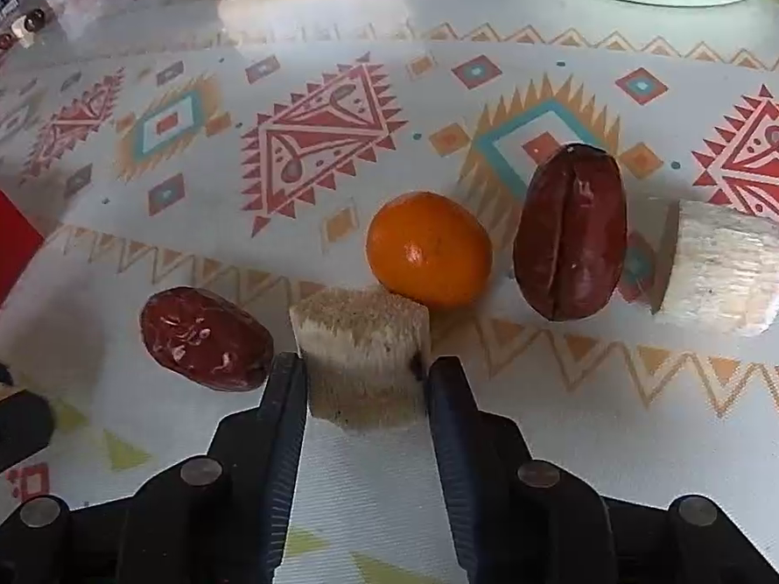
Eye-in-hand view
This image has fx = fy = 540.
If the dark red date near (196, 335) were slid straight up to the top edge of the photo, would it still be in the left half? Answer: Yes.
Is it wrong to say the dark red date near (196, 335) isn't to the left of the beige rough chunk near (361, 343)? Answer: Yes.
